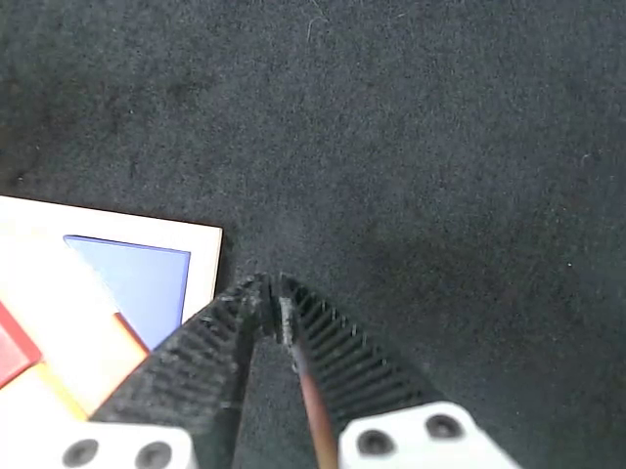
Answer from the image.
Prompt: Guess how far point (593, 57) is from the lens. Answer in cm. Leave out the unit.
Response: 18.9

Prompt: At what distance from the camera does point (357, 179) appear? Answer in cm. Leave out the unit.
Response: 18.4

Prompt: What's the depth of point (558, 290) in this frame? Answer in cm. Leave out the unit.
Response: 19.0

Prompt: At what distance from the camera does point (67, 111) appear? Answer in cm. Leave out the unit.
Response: 17.2

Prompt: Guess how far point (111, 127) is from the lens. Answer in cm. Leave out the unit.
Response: 17.4

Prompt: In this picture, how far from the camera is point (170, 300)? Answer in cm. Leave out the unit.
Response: 17.1

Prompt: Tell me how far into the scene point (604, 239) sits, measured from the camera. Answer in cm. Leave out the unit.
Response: 19.2

